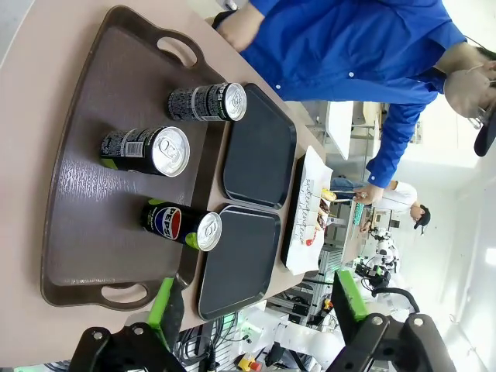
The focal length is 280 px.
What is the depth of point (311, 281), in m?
2.553
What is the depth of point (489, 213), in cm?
248.6
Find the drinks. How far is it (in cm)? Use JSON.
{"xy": [148, 149], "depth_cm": 26.0}
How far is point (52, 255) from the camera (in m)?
0.276
